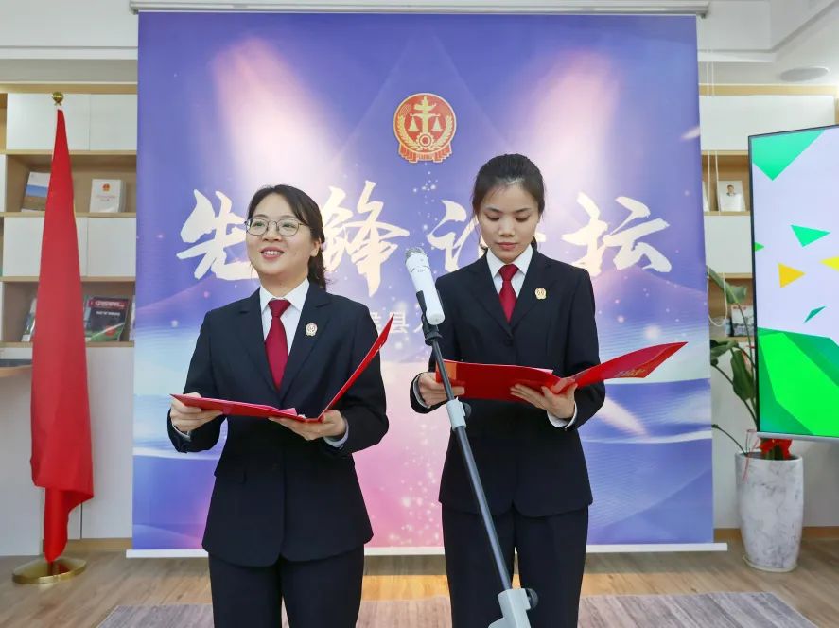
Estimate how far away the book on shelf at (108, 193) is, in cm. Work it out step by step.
Opposite edges: (90, 195), (123, 195)
Real size ≈ 19.3 cm
Size in the image = 123 - 90 = 33 px
Focal length ≈ 690 px
Depth = focal length · real size / size in the image = 690 · 19.3 / 33 = 403.5 cm
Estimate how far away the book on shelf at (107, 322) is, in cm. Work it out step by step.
Opposite edges: (84, 320), (130, 320)
Real size ≈ 26.2 cm
Size in the image = 130 - 84 = 46 px
Depth = focal length · real size / size in the image = 690 · 26.2 / 46 = 393.0 cm
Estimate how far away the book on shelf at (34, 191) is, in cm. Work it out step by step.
Opposite edges: (39, 172), (33, 211)
Real size ≈ 22.6 cm
Size in the image = √((39 - 33)² + (211 - 172)²) = 39 px
Depth = focal length · real size / size in the image = 690 · 22.6 / 39 = 399.8 cm
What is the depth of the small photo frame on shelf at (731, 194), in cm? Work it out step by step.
Opposite edges: (731, 180), (731, 212)
Real size ≈ 18.4 cm
Size in the image = 212 - 180 = 32 px
Depth = focal length · real size / size in the image = 690 · 18.4 / 32 = 396.7 cm
